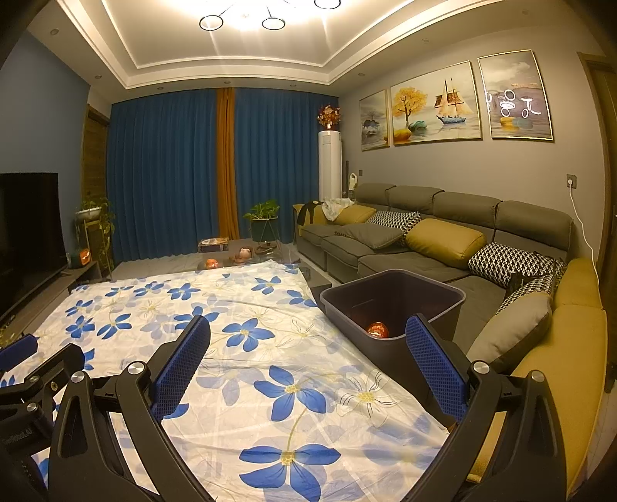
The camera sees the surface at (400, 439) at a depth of 0.6 ft.
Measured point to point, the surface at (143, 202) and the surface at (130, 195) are 0.8 ft apart.
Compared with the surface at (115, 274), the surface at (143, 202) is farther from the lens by 1.4 ft.
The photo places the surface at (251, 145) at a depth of 10.1 ft.
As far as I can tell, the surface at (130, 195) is 8.4 ft from the camera.
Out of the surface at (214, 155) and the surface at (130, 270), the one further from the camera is the surface at (214, 155).
